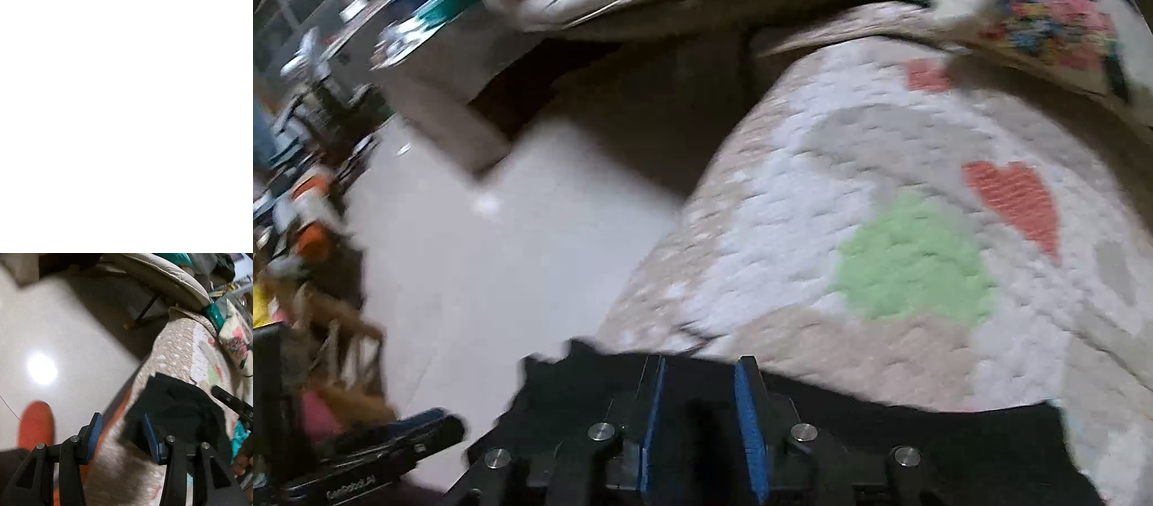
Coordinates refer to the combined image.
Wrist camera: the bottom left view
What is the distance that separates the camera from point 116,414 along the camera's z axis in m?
0.189

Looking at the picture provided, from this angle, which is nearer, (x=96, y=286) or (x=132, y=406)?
(x=132, y=406)

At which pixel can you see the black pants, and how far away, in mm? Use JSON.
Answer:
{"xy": [178, 408], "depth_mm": 162}

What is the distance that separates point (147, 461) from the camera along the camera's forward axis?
0.134 metres

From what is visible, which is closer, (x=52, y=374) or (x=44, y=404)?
(x=44, y=404)

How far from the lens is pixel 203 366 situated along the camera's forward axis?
0.265m

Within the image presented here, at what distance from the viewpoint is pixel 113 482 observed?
0.365ft

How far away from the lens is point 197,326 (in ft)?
1.143

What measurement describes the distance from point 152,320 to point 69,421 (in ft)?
2.712

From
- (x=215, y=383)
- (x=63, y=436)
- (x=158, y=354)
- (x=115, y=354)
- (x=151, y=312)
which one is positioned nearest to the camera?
(x=158, y=354)

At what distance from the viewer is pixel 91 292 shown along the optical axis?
23.13 inches

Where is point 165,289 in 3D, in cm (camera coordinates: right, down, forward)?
(14.4, -32.9, 32.8)

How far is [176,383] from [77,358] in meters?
0.402

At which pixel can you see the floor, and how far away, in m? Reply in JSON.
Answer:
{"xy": [55, 331], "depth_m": 0.426}

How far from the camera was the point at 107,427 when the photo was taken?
0.175 metres

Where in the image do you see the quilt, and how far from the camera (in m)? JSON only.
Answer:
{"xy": [179, 354], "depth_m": 0.252}

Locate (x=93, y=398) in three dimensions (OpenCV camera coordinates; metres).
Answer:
(-0.130, 0.073, 0.452)

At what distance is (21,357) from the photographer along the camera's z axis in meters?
0.324

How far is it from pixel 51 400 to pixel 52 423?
0.299ft

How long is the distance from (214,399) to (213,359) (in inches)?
6.21
